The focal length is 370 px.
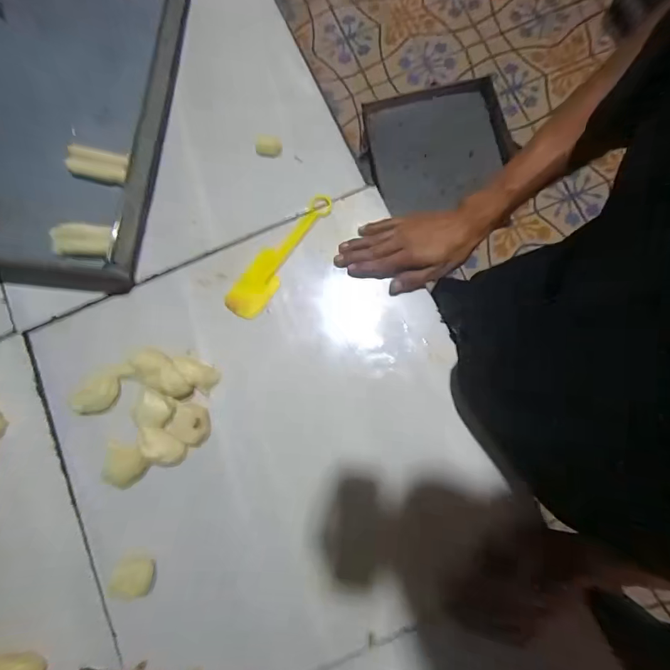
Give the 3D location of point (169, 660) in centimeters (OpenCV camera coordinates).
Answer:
(-18.2, 35.8, 40.7)

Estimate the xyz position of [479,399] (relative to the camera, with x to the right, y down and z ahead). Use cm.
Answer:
(16.8, 7.5, 43.0)

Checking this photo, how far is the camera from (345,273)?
1.572 ft

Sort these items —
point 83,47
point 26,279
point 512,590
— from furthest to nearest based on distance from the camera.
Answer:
point 83,47
point 26,279
point 512,590

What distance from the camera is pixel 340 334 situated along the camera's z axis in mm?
478

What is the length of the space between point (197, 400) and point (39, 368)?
0.696 ft

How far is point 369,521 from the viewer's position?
425 millimetres

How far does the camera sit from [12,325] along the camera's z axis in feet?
1.576

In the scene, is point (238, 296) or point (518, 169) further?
point (238, 296)

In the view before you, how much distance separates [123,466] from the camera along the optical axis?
0.432 metres

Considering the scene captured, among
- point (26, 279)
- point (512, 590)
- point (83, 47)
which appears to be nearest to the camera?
point (512, 590)

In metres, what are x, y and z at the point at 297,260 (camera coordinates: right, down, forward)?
(-0.048, -0.097, 0.481)

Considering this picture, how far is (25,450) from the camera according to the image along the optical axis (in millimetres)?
453

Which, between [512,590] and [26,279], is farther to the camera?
[26,279]

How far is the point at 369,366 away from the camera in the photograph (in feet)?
1.535

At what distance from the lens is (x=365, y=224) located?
1.565 ft

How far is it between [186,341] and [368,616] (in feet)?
1.237

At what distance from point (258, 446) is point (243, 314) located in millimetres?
163

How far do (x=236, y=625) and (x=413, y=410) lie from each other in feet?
1.024

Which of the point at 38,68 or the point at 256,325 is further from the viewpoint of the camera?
the point at 38,68

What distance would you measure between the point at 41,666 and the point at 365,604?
36.7cm

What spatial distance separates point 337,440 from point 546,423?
23.2cm

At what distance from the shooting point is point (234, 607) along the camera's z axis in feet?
1.360
